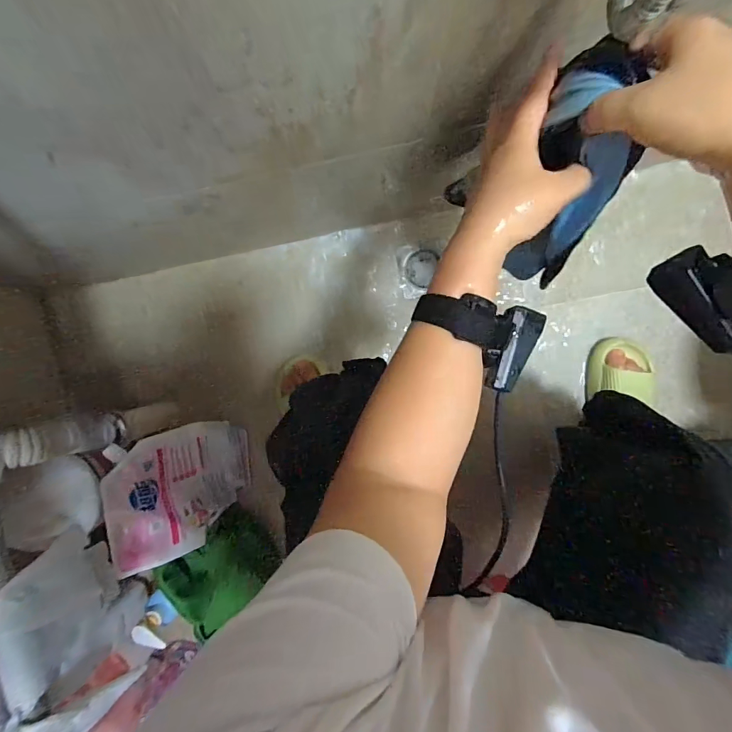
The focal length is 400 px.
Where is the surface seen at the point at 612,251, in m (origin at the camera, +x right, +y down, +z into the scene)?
(0.451, -0.209, 0.733)

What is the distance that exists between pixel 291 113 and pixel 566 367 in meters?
0.619

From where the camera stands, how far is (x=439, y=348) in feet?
0.966

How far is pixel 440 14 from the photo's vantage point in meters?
0.281

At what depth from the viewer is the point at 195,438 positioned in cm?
68.0

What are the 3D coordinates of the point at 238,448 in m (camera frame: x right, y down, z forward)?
(-0.243, 0.156, 0.762)

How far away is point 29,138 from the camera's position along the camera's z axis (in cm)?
34.9

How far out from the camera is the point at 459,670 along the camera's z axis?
199 millimetres

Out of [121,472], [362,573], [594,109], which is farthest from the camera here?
[121,472]

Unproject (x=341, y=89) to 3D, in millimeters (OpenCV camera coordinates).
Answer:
(-21, -235, 340)

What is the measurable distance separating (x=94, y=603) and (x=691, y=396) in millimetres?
919

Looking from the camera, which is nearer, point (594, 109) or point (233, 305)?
point (594, 109)

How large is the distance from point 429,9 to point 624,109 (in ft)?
0.481

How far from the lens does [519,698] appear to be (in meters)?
0.192

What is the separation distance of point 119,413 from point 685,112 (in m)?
0.731

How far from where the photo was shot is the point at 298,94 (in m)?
0.337

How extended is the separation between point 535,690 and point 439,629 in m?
0.053

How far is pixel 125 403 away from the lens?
2.102 feet

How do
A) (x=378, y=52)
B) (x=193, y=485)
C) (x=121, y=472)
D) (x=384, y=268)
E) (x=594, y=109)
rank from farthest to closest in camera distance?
(x=384, y=268) → (x=193, y=485) → (x=121, y=472) → (x=378, y=52) → (x=594, y=109)

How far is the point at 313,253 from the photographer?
2.458ft

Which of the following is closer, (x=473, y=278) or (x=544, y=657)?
(x=544, y=657)

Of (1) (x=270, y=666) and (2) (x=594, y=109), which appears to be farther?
(2) (x=594, y=109)

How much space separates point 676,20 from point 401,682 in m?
0.385
